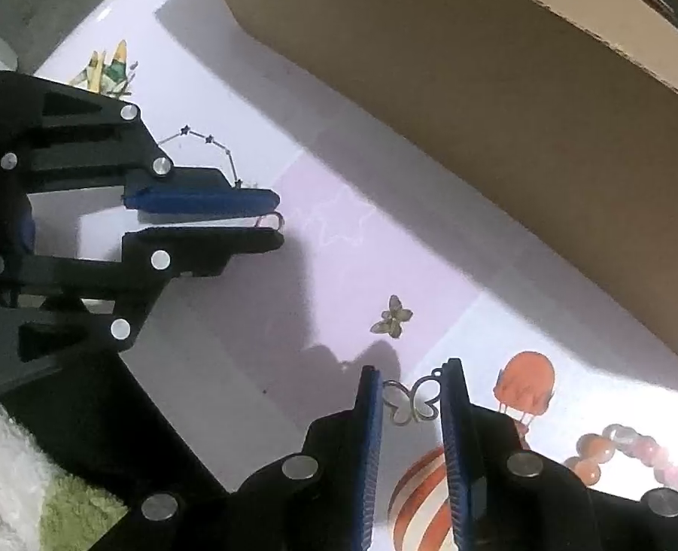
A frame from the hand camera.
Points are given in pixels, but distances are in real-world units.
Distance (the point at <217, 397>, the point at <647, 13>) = 29.2 centimetres
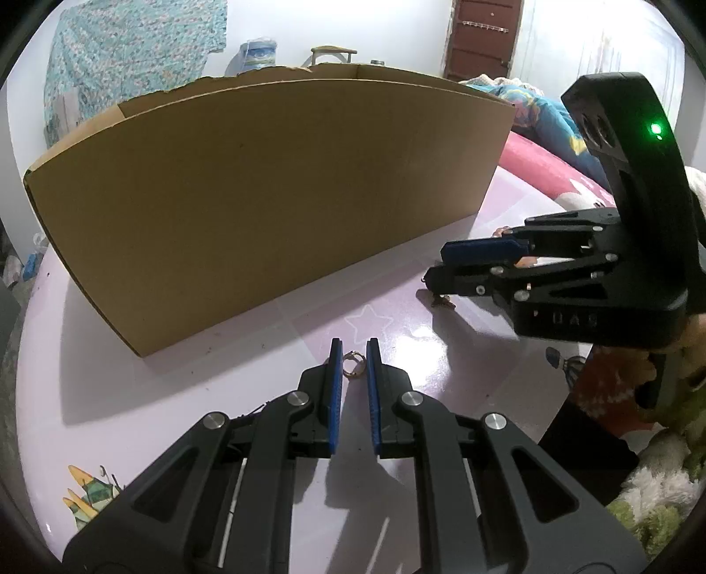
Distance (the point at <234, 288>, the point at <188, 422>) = 7.0 centimetres
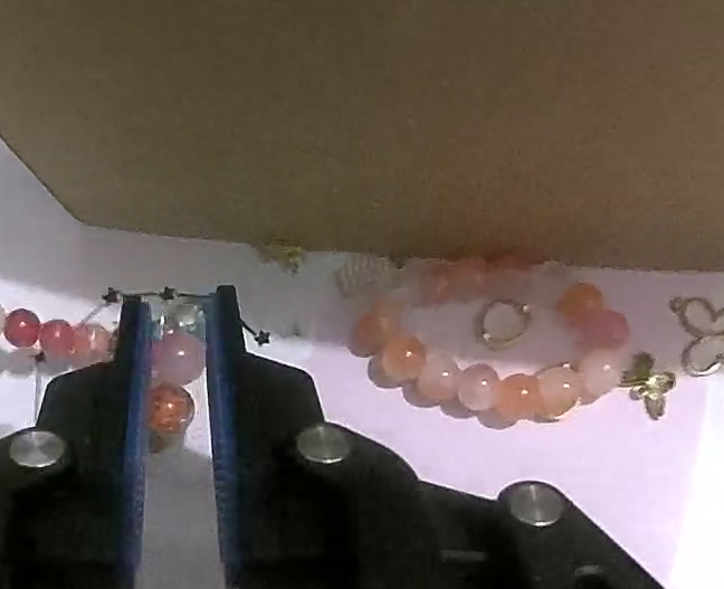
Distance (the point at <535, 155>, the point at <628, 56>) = 3.2 centimetres
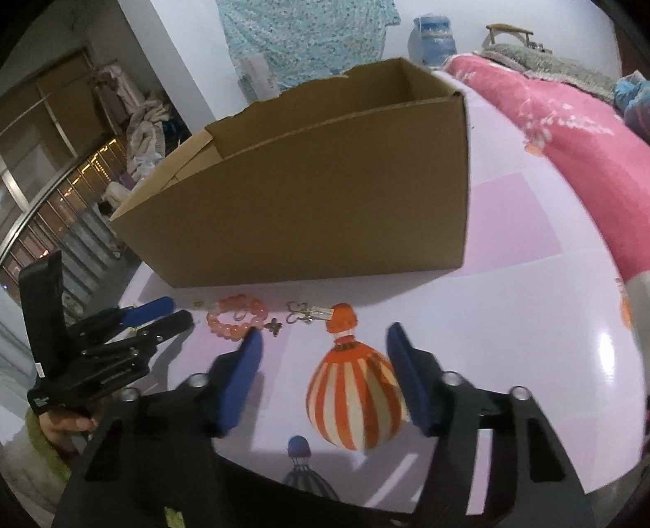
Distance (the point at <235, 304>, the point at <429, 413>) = 16.9 centimetres
